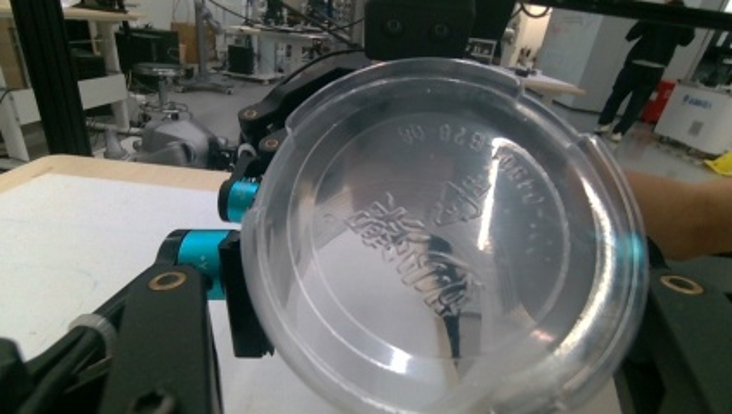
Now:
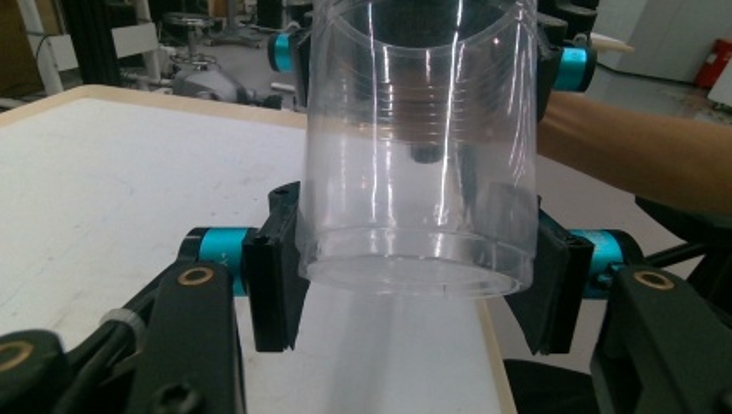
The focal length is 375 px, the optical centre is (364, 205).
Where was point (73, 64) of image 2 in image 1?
[35, 118]
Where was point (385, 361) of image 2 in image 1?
out of view
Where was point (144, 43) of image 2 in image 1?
[112, 94]
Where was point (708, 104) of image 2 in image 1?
[655, 137]
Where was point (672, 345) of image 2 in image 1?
on the gripper
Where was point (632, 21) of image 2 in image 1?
[581, 64]
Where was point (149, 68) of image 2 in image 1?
[117, 117]
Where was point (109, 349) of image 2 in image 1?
on the gripper
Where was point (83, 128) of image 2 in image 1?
[45, 210]
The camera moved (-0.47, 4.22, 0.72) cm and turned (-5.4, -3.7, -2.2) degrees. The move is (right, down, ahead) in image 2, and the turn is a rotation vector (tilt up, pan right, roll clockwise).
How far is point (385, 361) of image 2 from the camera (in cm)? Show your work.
Same point in image 1: out of view, so can't triangulate
Estimated depth: about 22.7 cm
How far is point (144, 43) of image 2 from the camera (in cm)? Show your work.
Same point in image 1: (112, 94)
Lens distortion: small
With the camera's turn undone = (112, 94) rotated by (5.4, 3.7, 2.2) degrees = (143, 50)
Parallax in y = 50 - 43 = 7 px, too small to triangulate
Estimated depth: about 221.0 cm
